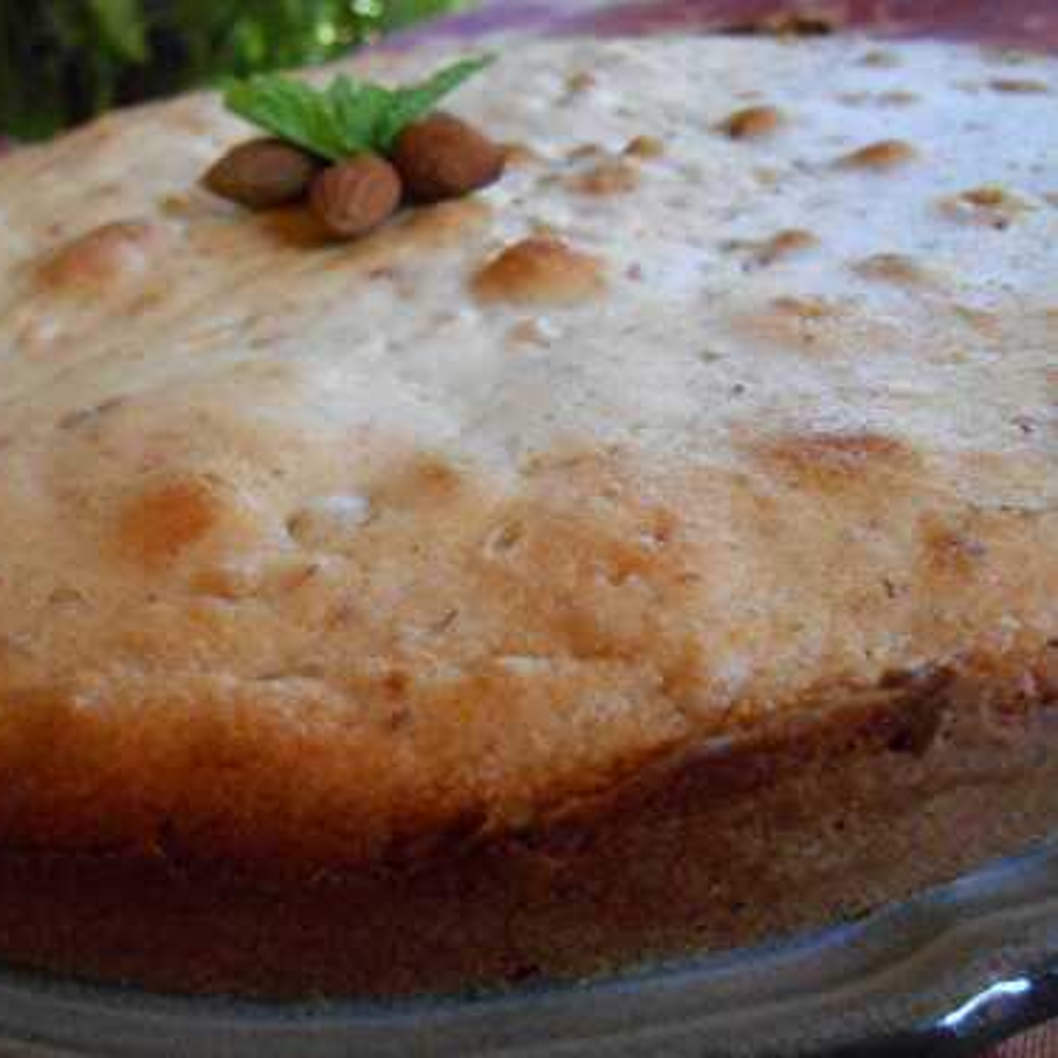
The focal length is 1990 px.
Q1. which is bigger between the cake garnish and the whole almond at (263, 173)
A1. The cake garnish

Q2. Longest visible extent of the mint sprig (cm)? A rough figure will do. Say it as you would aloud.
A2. Five centimetres

